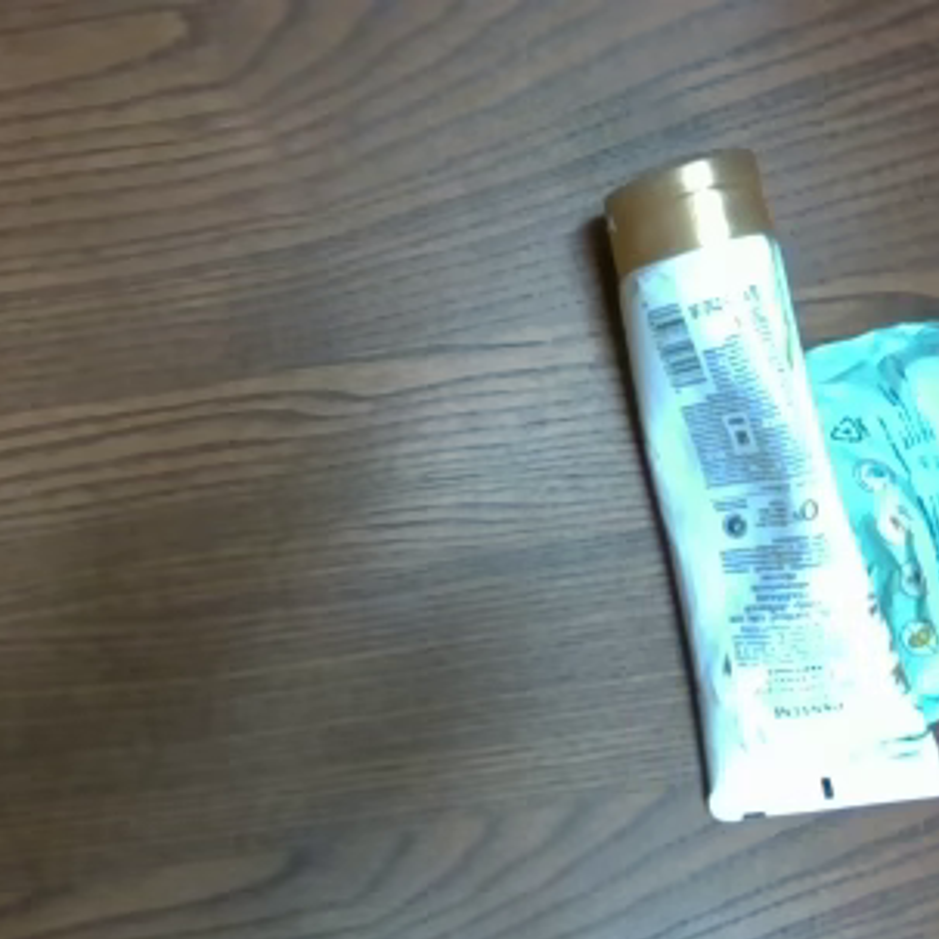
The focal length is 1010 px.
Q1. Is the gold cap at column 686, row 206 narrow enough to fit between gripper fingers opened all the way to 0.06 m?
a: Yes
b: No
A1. a

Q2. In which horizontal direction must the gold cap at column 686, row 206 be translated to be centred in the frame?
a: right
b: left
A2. b

